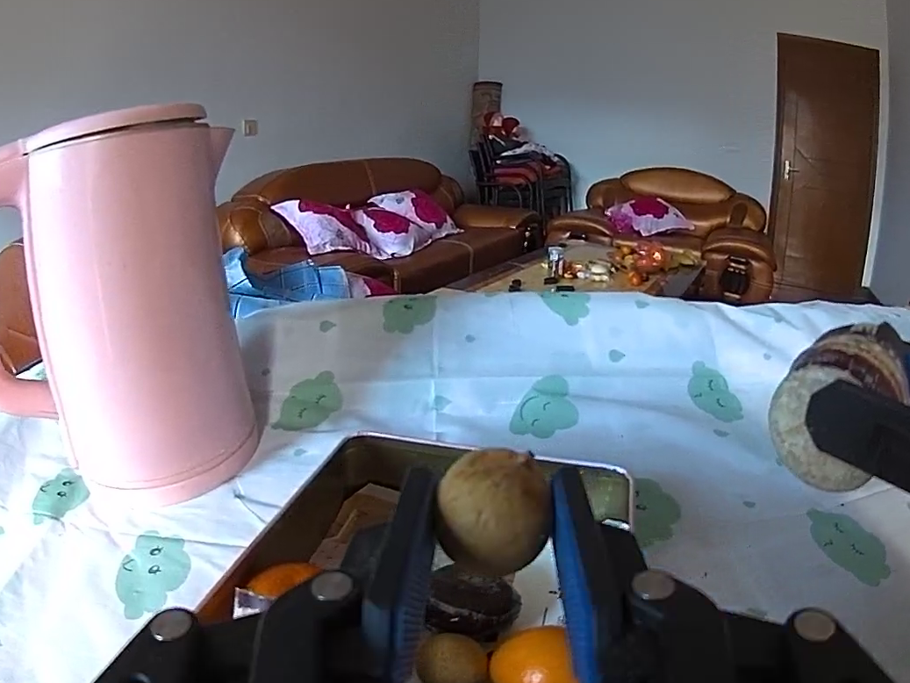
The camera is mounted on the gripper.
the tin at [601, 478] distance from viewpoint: 25 cm
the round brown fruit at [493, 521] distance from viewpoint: 10 cm
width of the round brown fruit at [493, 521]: 2 cm
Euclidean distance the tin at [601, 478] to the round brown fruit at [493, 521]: 16 cm
